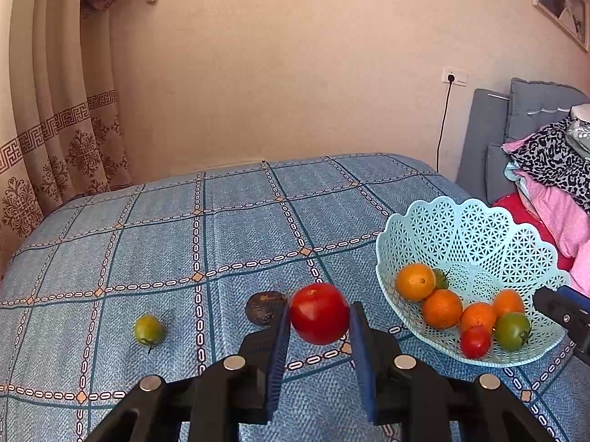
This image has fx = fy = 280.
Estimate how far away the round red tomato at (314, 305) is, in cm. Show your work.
True span ~ 2.9 cm
Edge pixels: (305, 286), (333, 342)
Apparent span = sqrt((333 - 305)**2 + (342 - 286)**2) = 63 px
Depth = focal length * true span / apparent span = 280 * 2.9 / 63 = 12.9 cm
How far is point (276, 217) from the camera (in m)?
0.377
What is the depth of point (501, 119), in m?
1.218
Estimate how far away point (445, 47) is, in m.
1.033
